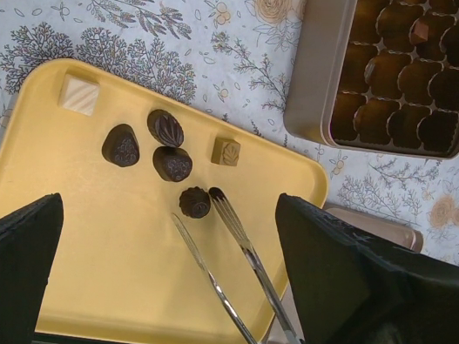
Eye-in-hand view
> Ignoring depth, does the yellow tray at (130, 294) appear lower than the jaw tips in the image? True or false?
True
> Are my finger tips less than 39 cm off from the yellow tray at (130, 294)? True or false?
True
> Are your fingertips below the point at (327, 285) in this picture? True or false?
False
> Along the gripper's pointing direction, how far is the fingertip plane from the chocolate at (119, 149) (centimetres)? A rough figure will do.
11 cm
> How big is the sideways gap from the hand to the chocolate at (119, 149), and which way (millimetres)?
Left by 43 mm
